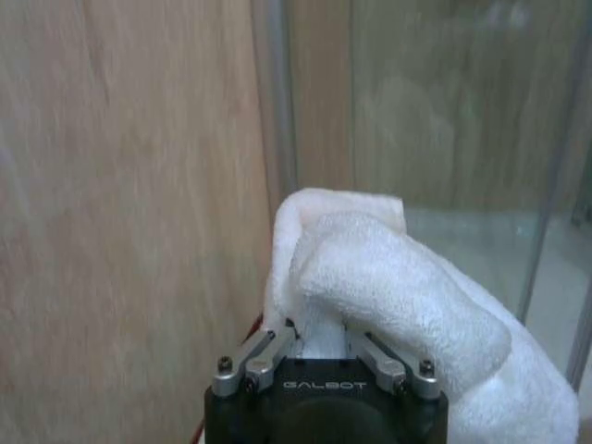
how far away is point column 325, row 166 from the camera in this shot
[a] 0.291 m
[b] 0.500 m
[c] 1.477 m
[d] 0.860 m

b

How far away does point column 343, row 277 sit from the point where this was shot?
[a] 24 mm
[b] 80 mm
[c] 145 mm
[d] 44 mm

c

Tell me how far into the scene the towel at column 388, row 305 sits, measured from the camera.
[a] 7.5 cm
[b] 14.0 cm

b

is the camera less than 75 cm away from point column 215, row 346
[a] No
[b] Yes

b

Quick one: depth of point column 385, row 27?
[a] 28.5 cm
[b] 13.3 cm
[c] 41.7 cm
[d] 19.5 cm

c

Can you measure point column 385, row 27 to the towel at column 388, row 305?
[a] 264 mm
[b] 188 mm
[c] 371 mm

c

